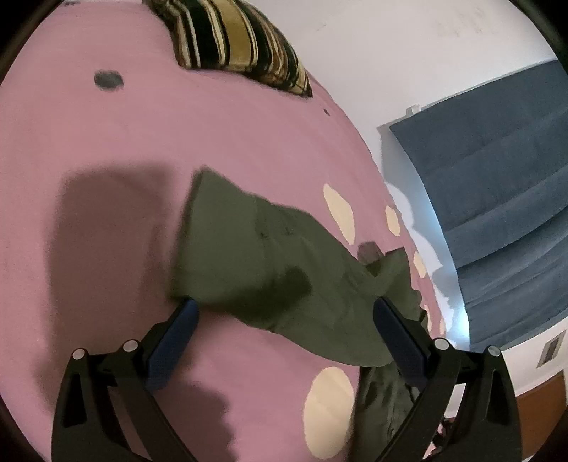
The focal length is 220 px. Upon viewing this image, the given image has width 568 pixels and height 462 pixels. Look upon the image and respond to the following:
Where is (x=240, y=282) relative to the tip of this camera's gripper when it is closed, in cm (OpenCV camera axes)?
(-3.1, -0.4, 1.0)

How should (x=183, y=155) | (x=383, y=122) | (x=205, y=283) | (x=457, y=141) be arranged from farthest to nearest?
(x=383, y=122), (x=457, y=141), (x=183, y=155), (x=205, y=283)

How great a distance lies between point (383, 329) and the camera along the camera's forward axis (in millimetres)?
92

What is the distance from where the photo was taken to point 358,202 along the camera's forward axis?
0.435 metres

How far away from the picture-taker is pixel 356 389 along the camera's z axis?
0.198 metres

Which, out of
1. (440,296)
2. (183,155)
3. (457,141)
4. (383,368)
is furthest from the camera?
(440,296)

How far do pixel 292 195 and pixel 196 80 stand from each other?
19.7cm

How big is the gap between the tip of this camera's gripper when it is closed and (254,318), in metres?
0.031

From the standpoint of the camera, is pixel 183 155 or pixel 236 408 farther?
pixel 183 155

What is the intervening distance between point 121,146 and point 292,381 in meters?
0.217

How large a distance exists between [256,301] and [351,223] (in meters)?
0.268

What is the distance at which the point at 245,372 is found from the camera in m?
0.119

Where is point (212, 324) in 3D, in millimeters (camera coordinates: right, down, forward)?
(-45, 53, 119)

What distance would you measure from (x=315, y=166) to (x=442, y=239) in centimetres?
85.6

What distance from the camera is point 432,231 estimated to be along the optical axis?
33.33 inches

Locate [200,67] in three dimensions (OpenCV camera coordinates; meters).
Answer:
(-0.116, -0.228, 0.208)

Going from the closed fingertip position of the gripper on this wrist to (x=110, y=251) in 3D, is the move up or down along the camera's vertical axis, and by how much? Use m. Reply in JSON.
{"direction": "up", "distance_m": 0.027}

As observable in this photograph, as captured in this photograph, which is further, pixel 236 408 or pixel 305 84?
pixel 305 84

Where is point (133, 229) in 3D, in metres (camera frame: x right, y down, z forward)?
(-0.089, -0.004, 0.103)

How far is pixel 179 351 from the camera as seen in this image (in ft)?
0.255

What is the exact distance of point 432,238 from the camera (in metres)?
0.857

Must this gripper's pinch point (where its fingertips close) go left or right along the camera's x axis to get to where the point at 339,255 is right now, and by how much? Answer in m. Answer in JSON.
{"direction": "right", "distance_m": 0.064}

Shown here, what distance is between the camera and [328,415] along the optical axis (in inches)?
5.96

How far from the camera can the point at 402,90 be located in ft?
2.128

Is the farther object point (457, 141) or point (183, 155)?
point (457, 141)

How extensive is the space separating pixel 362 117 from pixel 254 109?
2.356 feet

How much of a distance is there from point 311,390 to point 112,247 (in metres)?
0.181
